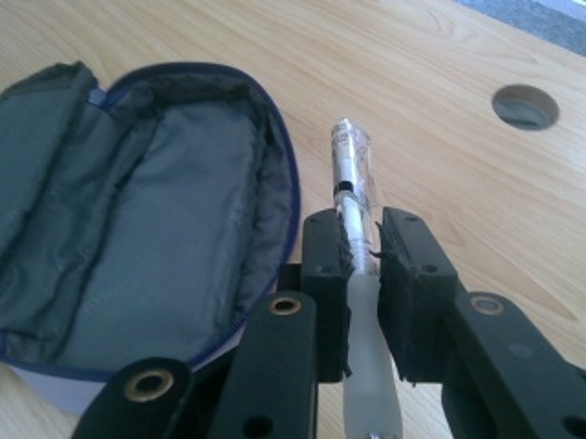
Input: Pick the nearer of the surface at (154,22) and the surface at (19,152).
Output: The surface at (19,152).
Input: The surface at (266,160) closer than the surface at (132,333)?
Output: No.
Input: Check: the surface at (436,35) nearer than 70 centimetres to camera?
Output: Yes.
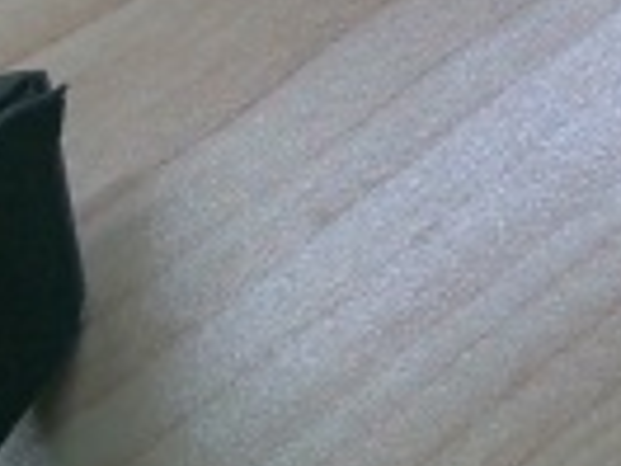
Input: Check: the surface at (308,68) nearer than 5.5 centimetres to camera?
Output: No.
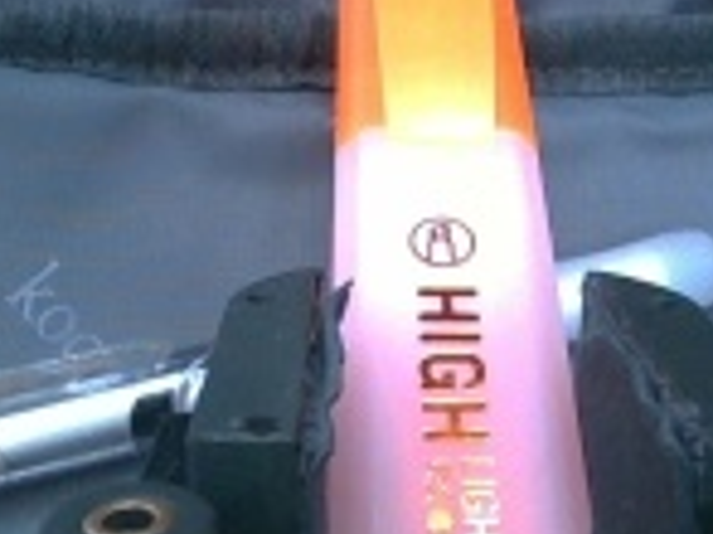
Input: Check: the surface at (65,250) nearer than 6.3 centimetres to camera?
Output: No.
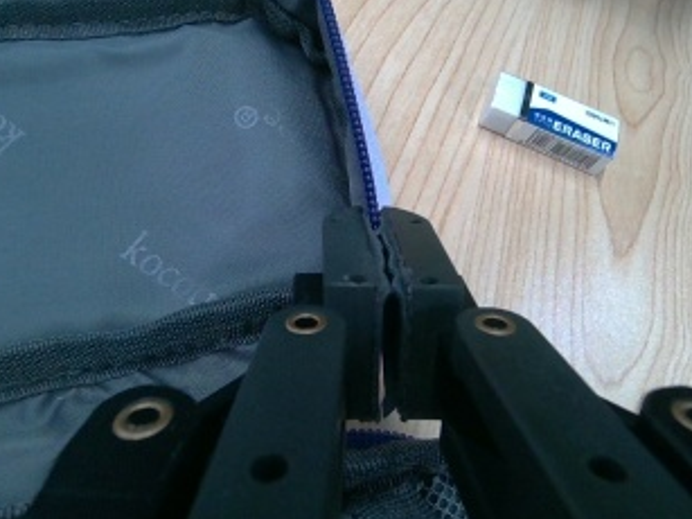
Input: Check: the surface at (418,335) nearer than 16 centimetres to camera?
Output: Yes.
